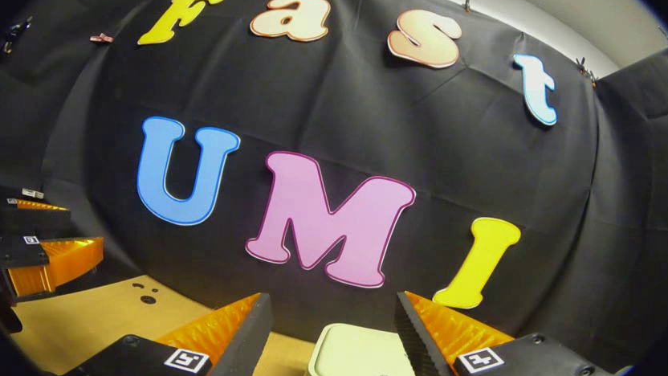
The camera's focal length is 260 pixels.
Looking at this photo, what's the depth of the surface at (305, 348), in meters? 0.644 meters
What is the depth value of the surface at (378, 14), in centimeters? 58.2 centimeters
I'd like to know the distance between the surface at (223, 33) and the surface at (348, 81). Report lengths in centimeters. 40.3 centimeters
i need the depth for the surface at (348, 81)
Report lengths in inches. 22.7 inches
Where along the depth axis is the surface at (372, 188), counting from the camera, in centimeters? 57.3 centimeters
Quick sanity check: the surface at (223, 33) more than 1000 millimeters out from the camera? no
